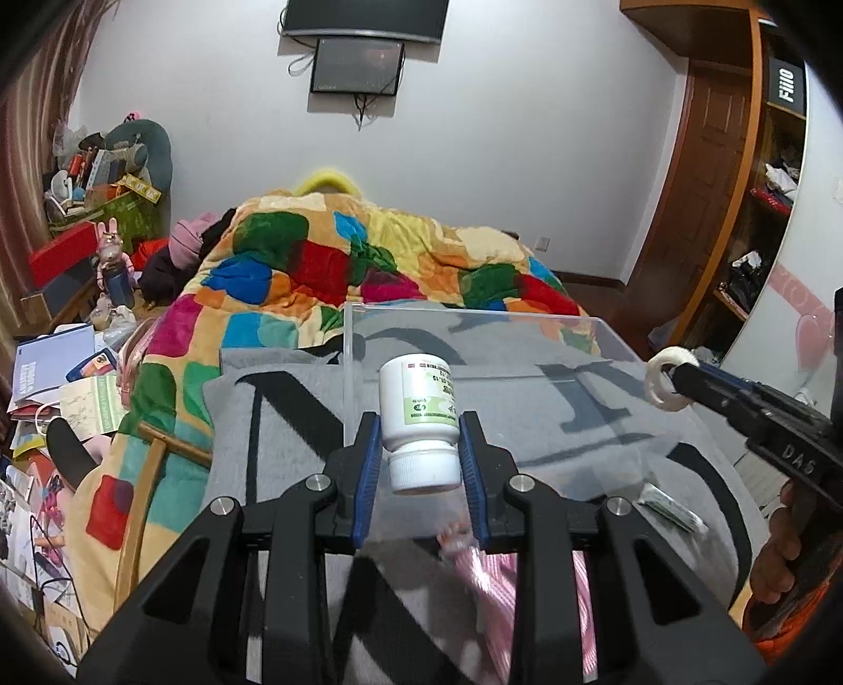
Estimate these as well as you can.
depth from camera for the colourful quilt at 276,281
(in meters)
0.564 m
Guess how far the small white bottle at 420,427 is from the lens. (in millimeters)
104 mm
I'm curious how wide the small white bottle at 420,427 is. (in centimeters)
2.6 cm
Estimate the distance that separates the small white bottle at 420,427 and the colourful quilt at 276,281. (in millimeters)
554 mm
